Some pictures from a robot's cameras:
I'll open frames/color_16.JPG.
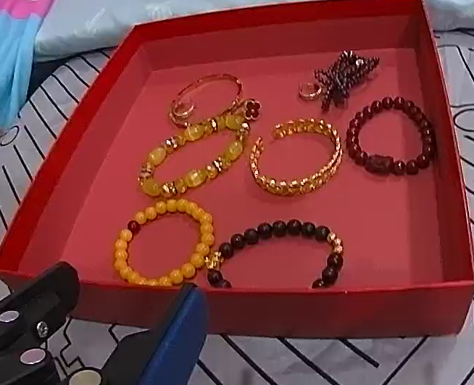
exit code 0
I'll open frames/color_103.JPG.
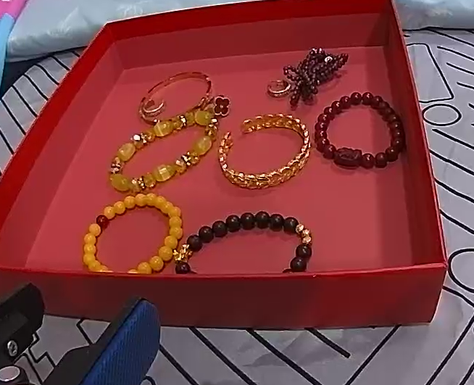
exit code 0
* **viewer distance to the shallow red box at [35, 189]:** 278 mm
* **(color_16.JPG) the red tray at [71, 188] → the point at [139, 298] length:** 129 mm
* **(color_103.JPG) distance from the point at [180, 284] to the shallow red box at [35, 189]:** 157 mm
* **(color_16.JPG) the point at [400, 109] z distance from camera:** 279 mm
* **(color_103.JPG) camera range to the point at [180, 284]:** 175 mm
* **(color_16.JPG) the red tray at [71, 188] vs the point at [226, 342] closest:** The point at [226, 342]
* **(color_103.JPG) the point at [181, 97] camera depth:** 340 mm
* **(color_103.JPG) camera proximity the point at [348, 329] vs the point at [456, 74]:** The point at [348, 329]
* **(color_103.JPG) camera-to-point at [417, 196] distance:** 208 mm
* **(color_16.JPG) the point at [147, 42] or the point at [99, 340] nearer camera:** The point at [99, 340]
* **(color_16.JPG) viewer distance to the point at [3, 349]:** 102 mm
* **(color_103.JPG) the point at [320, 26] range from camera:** 328 mm
